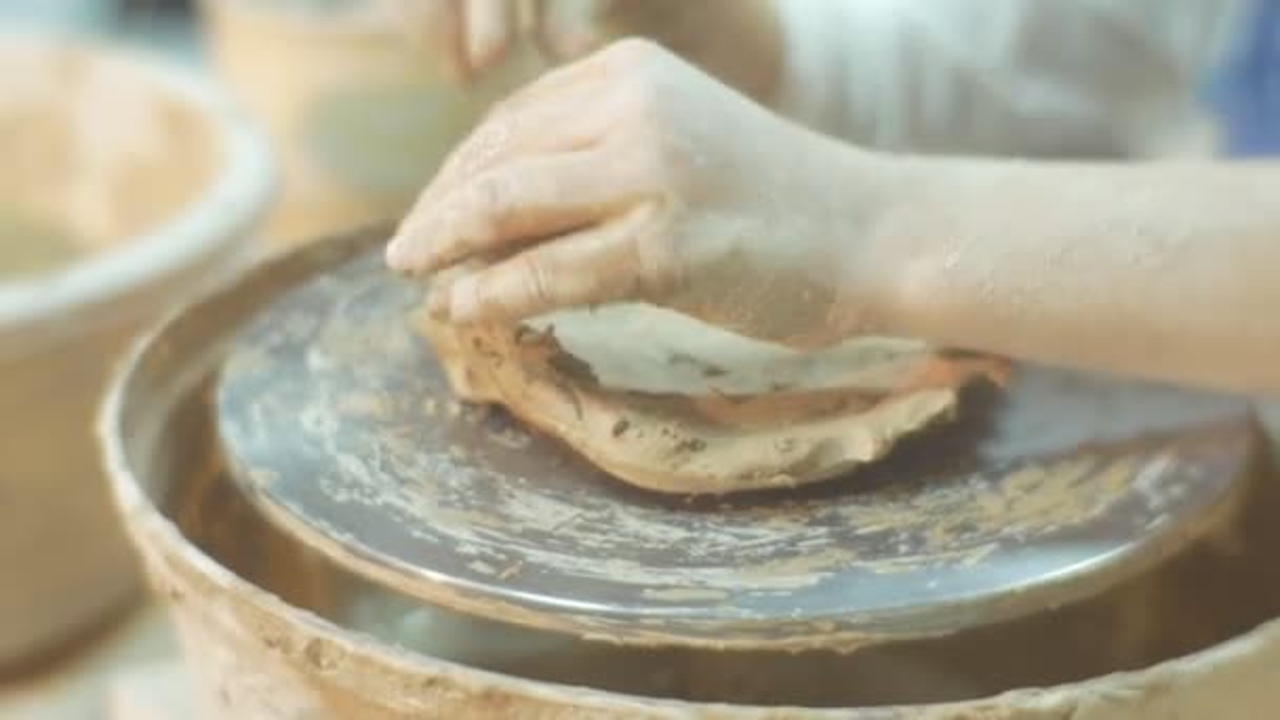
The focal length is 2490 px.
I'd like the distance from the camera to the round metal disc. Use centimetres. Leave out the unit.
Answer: 68.6
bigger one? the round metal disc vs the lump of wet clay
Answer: round metal disc
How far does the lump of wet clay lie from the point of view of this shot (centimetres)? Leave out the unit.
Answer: 74.2
